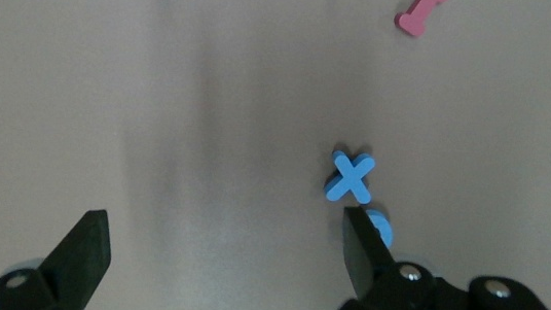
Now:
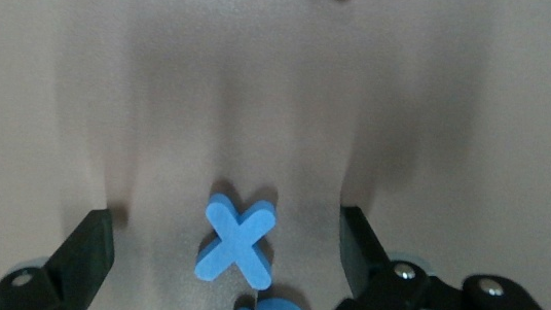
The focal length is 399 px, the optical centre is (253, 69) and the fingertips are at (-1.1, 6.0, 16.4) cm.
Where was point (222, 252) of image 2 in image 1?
[343, 184]
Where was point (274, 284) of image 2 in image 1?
[372, 201]
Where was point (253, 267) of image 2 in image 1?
[361, 191]
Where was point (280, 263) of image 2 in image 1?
[373, 189]
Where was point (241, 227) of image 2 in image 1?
[355, 169]
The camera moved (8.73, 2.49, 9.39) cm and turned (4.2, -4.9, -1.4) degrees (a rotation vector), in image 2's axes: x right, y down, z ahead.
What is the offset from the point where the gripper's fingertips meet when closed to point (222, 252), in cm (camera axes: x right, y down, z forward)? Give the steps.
In image 1: (343, 184)
Lens distortion: small
Without the rotation = (343, 184) rotated by (-4.2, 4.9, 1.4) degrees = (379, 222)
Parallax in x = 379 − 222 = 157 px
Pixels from centre = 379 − 253 = 126 px
Depth = (focal length × move right − pixels from centre × move ahead) ÷ parallax = (399 × 8.73 − 126 × 9.39) ÷ 157 = (3483.27 − 1183.14) ÷ 157 = 2300.13 ÷ 157 = 14.7 cm
Right of the camera = (x − centre x) × depth ÷ focal length = (222 − 253) × 14.7 ÷ 399 = -1.1 cm
Down from the camera = (y − centre y) × depth ÷ focal length = (252 − 69) × 14.7 ÷ 399 = 6.7 cm
Offset = (right, down, depth) − fingertips = (-1.1, 6.7, 14.7) − (-1.1, 6.0, 16.4) = (0.0, 0.7, -1.7) cm
Would closing now pinch that exact spot? yes
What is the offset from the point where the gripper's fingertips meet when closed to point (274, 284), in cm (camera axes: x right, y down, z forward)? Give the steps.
In image 1: (372, 201)
Lens distortion: small
Without the rotation = (372, 201) rotated by (-4.2, 4.9, 1.4) degrees = (410, 242)
Parallax in x = 410 − 274 = 136 px
Pixels from centre = 410 − 253 = 157 px
Depth = (focal length × move right − pixels from centre × move ahead) ÷ parallax = (399 × 8.73 − 157 × 9.39) ÷ 136 = (3483.27 − 1474.23) ÷ 136 = 2009.04 ÷ 136 = 14.8 cm
Right of the camera = (x − centre x) × depth ÷ focal length = (274 − 253) × 14.8 ÷ 399 = 0.8 cm
Down from the camera = (y − centre y) × depth ÷ focal length = (284 − 69) × 14.8 ÷ 399 = 8.0 cm
Offset = (right, down, depth) − fingertips = (0.8, 8.0, 14.8) − (-1.1, 6.0, 16.4) = (1.9, 2.0, -1.6) cm
Would closing now pinch that exact spot? no
